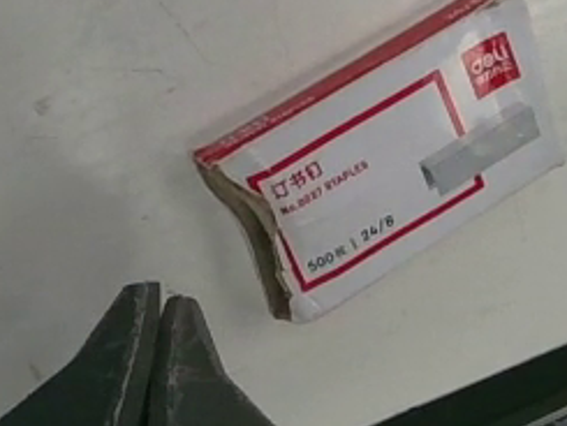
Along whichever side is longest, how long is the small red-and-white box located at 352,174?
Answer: 0.065 m
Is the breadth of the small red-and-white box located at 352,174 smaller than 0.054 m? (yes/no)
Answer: yes
